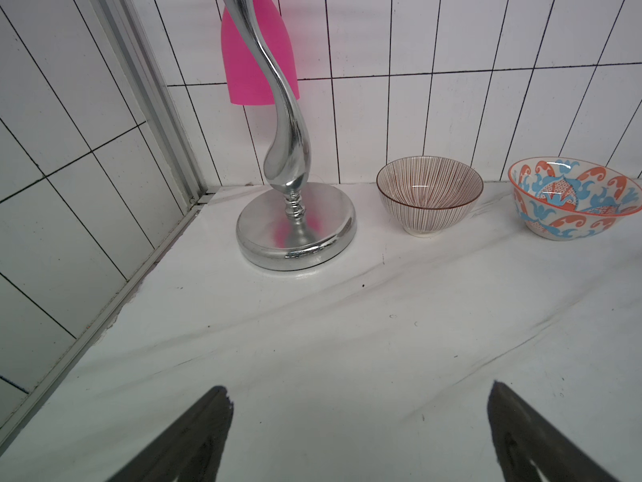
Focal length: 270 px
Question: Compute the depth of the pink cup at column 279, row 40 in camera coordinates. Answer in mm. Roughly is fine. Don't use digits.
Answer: three hundred twenty millimetres

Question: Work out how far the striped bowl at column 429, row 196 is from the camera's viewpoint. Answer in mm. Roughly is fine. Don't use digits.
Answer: three hundred twenty-five millimetres

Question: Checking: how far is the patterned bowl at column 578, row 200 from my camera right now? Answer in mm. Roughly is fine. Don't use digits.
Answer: two hundred ninety-three millimetres

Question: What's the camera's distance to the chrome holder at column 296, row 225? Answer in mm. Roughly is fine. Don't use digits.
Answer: three hundred sixteen millimetres

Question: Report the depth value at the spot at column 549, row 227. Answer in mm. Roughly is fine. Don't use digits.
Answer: two hundred sixty millimetres

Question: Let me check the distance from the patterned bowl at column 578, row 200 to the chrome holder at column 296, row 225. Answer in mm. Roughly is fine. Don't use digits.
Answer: three hundred thirty-four millimetres

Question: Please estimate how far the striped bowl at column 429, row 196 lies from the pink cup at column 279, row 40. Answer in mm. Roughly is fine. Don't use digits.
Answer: two hundred forty-six millimetres

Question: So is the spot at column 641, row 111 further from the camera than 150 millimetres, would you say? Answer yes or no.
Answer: yes

